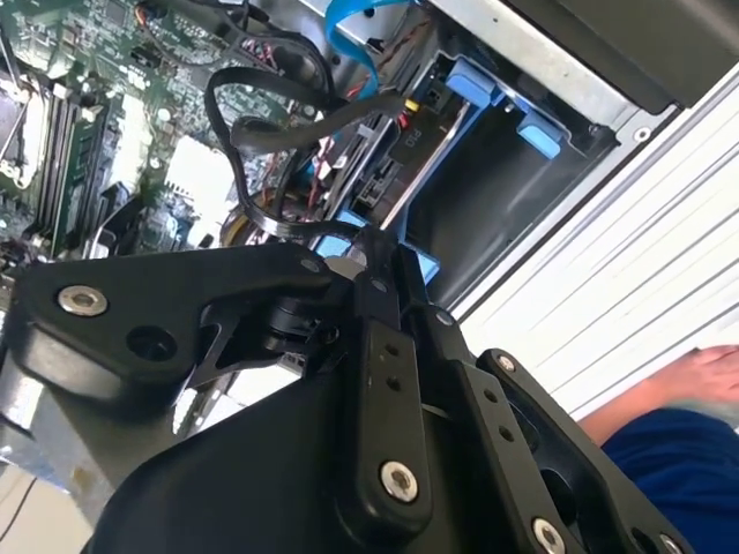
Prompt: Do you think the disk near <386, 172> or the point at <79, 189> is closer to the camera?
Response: the disk near <386, 172>

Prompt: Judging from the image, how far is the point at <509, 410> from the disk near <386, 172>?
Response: 4.7 in

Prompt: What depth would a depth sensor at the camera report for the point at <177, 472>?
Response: 2.4 in

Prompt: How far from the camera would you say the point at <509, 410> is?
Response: 3.6 in

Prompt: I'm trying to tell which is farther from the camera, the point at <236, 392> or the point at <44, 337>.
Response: the point at <236, 392>

